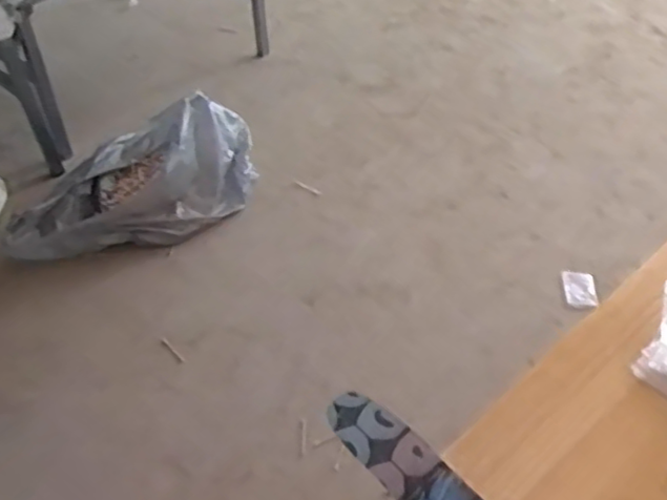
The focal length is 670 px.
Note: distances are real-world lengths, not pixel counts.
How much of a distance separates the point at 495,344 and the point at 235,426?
54.5cm

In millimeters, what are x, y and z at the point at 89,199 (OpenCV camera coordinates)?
(-577, -121, 1570)

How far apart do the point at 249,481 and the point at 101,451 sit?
0.266 metres

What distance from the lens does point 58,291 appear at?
1.418 m

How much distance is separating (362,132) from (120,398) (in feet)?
3.271

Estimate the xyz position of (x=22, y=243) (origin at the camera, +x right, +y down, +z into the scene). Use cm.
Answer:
(-69.8, -1.5, 148.8)

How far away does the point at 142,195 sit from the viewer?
1.467 m

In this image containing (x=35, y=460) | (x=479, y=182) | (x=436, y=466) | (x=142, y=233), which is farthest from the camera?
(x=479, y=182)

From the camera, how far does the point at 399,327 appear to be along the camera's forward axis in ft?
4.449

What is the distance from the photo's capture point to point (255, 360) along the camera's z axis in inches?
51.33

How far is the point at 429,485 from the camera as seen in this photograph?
0.618m

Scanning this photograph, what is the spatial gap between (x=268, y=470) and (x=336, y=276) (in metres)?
0.462

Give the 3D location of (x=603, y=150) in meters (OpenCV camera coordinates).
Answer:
(0.714, -0.262, 1.768)

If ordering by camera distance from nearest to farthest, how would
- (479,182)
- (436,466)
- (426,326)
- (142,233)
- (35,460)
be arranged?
1. (436,466)
2. (35,460)
3. (426,326)
4. (142,233)
5. (479,182)

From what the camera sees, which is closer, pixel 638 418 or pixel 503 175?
pixel 638 418

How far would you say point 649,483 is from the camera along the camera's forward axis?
0.621m

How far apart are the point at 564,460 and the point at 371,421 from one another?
187mm

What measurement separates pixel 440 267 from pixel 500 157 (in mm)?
466

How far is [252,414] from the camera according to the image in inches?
48.14

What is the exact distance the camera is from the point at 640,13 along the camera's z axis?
7.224ft

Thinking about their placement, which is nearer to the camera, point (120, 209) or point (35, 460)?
point (35, 460)

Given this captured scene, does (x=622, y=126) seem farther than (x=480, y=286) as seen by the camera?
Yes

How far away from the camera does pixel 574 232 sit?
1593 millimetres
